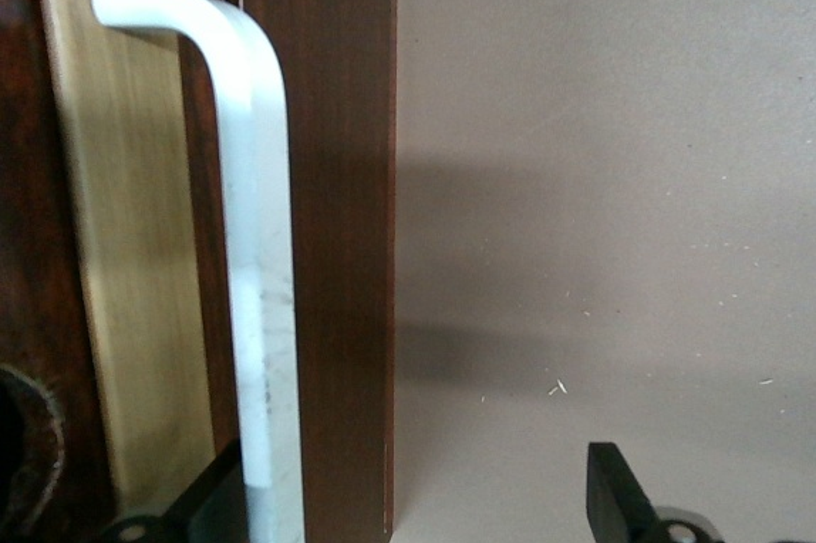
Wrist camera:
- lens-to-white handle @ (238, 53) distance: 95 mm
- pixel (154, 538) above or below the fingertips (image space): Below
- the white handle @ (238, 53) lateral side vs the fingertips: Left
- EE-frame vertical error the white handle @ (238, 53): Up 104 mm
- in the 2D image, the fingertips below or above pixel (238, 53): Below
